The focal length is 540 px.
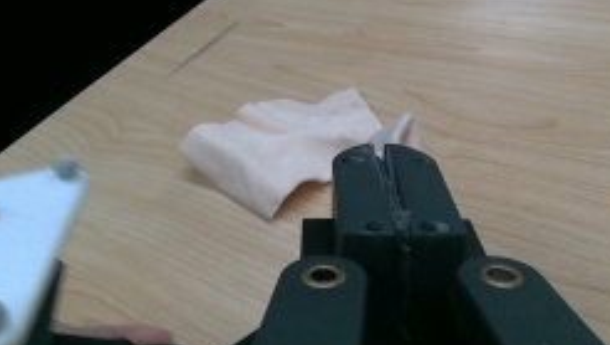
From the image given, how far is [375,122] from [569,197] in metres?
0.121

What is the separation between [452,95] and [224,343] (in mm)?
202

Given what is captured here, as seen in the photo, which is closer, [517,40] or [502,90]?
[502,90]

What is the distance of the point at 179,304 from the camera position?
281mm

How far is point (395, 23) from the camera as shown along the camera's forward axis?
0.421 metres

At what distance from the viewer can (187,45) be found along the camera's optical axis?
0.489m

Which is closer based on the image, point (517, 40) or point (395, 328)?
point (395, 328)

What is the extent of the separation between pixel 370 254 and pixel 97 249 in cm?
28.3

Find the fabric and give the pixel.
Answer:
(400,127)

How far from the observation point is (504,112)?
315mm

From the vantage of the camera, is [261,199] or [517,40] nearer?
[261,199]

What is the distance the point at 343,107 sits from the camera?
0.347m

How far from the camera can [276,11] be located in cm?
49.3

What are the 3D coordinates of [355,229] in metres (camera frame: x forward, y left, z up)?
(0.080, -0.008, -0.008)

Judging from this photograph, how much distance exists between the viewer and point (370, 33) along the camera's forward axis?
42.0 cm

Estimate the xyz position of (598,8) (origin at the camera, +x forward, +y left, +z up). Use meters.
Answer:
(0.362, -0.206, 0.115)

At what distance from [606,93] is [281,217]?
20.1 centimetres

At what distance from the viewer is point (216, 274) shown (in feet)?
0.945
